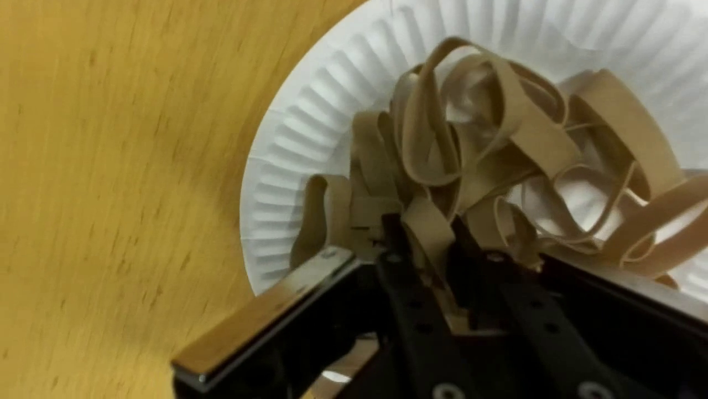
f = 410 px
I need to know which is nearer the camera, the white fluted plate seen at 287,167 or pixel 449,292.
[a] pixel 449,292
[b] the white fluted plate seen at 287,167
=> a
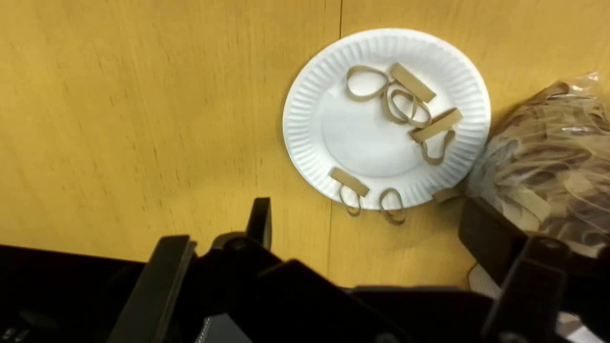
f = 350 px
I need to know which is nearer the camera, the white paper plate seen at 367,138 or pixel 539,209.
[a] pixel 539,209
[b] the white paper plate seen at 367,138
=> a
